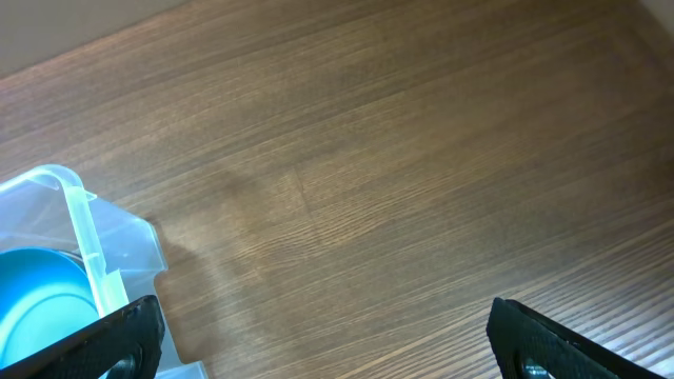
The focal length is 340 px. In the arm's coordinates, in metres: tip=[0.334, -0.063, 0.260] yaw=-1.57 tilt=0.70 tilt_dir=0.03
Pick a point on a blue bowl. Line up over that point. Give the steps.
Blue bowl: at (47, 308)
Where the gripper would land: (342, 291)
Gap right in the image ≈ -0.293 m
Gap up in the image ≈ -0.020 m
Image right, in the arm's axes = (cos(yaw), sin(yaw)) = (cos(-1.57), sin(-1.57)) = (0.001, -1.000)
Image up, in the arm's axes = (-sin(yaw), cos(yaw)) = (1.000, 0.001)
Move = gap right × image right + gap up × image up = -0.293 × (0.001, -1.000) + (-0.020) × (1.000, 0.001) = (-0.020, 0.293) m
Target = tip + move = (0.334, -0.063) + (-0.020, 0.293) = (0.314, 0.230) m
Distance to move = √((-0.020)² + 0.293²) = 0.294 m
Lined up to begin with (within 0.02 m)? 0.294 ≥ 0.02, so no
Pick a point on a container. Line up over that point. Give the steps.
Container: at (57, 219)
Where the gripper would land: (342, 291)
Gap right in the image ≈ -0.262 m
Gap up in the image ≈ 0.062 m
Image right, in the arm's axes = (cos(yaw), sin(yaw)) = (cos(-1.57), sin(-1.57)) = (0.001, -1.000)
Image up, in the arm's axes = (-sin(yaw), cos(yaw)) = (1.000, 0.001)
Move = gap right × image right + gap up × image up = -0.262 × (0.001, -1.000) + 0.062 × (1.000, 0.001) = (0.062, 0.262) m
Target = tip + move = (0.334, -0.063) + (0.062, 0.262) = (0.396, 0.199) m
Distance to move = √(0.062² + 0.262²) = 0.269 m
Lined up to begin with (within 0.02 m)? 0.269 ≥ 0.02, so no
